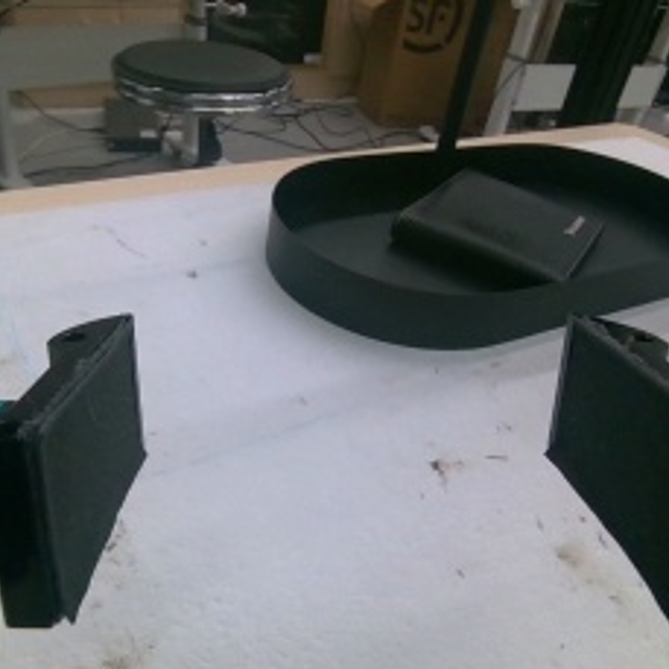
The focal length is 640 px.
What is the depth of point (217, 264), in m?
0.328
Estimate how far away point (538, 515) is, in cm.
21.8
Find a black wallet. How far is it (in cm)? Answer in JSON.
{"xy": [483, 226], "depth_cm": 36.1}
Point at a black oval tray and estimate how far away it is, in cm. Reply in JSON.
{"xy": [401, 299], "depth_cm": 27.5}
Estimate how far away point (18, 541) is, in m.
0.072
